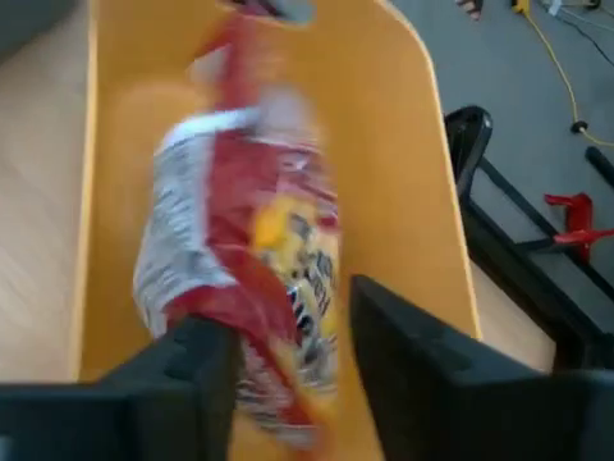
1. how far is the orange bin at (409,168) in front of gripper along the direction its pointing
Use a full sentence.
Along where the gripper points, the separation between its tips and the orange bin at (409,168) is 9.3 cm.
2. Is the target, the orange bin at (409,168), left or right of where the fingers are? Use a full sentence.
Relative to the gripper, the orange bin at (409,168) is on the right.
